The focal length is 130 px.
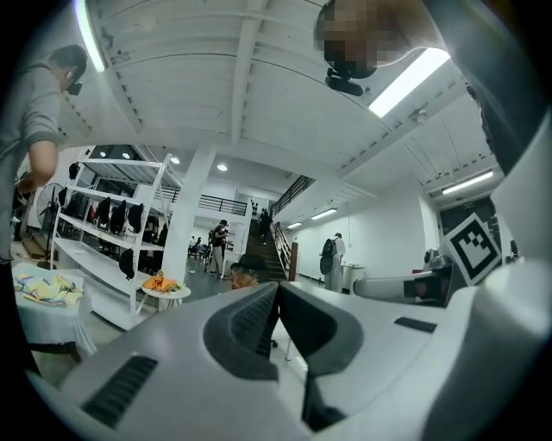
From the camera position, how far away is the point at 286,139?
1.777 metres

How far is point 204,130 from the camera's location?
1.658 m

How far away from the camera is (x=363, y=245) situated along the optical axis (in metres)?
2.848

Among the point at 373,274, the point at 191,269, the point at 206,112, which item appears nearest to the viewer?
the point at 206,112

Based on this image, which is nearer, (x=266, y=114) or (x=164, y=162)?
(x=164, y=162)

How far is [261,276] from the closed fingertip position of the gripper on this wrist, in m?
1.553

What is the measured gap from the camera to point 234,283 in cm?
88.0

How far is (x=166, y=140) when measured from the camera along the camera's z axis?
148.3 cm

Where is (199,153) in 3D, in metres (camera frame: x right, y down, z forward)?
(-1.090, -0.951, 1.581)

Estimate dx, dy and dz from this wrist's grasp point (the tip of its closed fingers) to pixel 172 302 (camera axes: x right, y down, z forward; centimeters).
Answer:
(-124.5, 92.8, 103.6)

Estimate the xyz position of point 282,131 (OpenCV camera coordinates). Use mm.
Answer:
(86, -1272, 1645)

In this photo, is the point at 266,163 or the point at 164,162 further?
the point at 266,163

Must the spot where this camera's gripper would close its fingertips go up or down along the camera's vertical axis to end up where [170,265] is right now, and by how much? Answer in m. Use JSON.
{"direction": "down", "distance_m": 0.467}

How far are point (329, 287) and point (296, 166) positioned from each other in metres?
2.535

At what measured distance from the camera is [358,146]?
1650mm

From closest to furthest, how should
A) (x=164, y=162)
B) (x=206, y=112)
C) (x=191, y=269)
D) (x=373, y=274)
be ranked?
(x=164, y=162) → (x=206, y=112) → (x=373, y=274) → (x=191, y=269)

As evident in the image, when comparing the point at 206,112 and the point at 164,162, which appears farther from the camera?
the point at 206,112

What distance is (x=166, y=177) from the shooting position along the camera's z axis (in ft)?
4.033

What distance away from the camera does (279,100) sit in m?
1.191

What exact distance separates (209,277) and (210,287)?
26.89 inches

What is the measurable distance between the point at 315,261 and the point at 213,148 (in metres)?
4.511

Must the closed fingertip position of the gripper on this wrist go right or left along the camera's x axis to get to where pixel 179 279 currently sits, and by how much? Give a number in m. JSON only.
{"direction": "left", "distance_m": 1.179}

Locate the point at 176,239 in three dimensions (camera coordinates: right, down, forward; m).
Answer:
(-1.166, 0.228, 1.297)

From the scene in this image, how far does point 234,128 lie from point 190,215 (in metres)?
1.268

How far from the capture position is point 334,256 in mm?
2566

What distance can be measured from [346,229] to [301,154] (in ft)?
8.349

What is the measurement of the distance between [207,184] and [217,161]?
4.650ft
